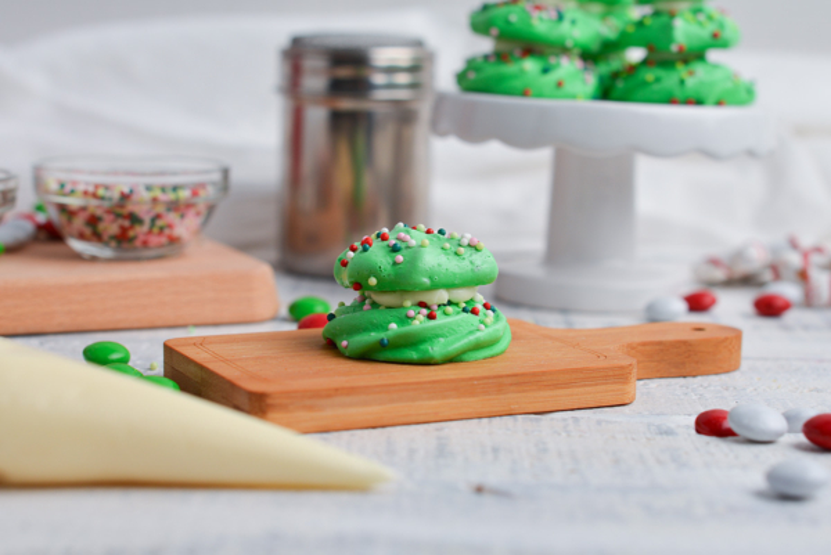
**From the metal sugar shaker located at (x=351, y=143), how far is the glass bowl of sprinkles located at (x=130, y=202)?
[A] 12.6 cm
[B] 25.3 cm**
[A] 12.6 cm

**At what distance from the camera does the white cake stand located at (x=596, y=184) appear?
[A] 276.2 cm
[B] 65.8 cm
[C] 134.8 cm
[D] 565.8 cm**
[B] 65.8 cm

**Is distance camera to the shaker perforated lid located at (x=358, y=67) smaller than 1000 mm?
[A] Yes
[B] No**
[A] Yes

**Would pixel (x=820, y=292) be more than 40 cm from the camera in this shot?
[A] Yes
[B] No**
[A] Yes

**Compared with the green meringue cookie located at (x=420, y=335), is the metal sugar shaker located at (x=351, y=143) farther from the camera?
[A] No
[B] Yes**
[B] Yes

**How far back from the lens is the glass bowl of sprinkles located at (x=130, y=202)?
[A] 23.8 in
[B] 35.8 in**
[A] 23.8 in

